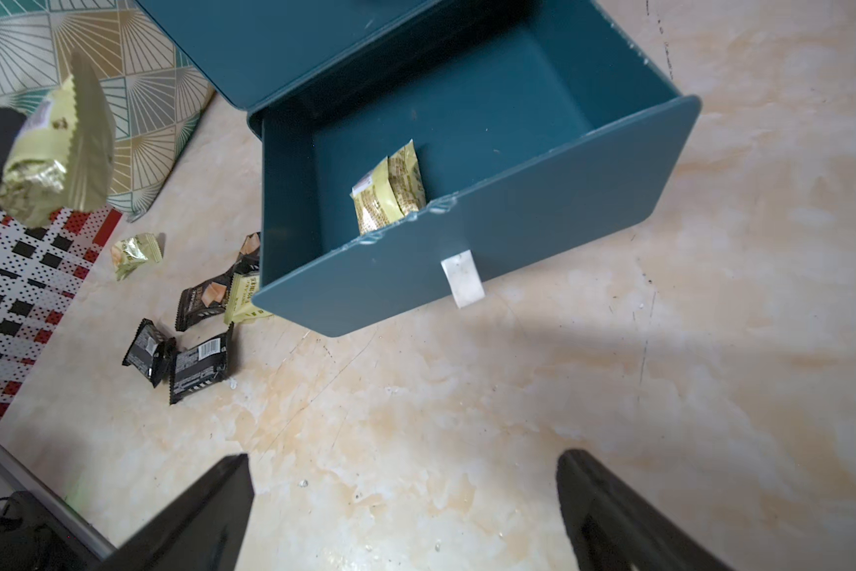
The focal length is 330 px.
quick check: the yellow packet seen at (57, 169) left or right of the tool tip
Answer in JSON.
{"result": "left"}
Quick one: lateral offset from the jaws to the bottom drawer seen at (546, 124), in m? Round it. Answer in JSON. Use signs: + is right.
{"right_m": 0.09}
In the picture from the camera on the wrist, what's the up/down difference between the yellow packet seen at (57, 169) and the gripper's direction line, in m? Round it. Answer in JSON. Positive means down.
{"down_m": -0.07}
